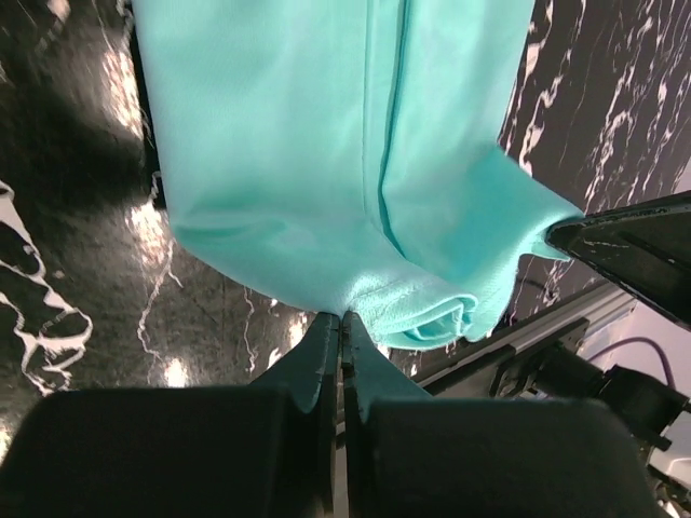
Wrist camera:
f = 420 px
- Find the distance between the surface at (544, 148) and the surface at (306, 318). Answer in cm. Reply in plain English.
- Somewhere around 23.7 centimeters.
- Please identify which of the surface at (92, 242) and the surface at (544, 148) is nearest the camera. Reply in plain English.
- The surface at (92, 242), it seems.
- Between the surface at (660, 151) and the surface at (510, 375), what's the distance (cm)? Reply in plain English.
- Around 31.5 centimeters.
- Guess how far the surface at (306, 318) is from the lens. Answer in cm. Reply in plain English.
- About 26.1 centimeters from the camera.
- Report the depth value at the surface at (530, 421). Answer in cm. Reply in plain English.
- I'd say 3.3 centimeters.
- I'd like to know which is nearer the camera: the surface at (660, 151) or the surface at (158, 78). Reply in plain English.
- The surface at (158, 78) is closer.
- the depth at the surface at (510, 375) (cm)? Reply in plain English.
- Roughly 48.7 centimeters.
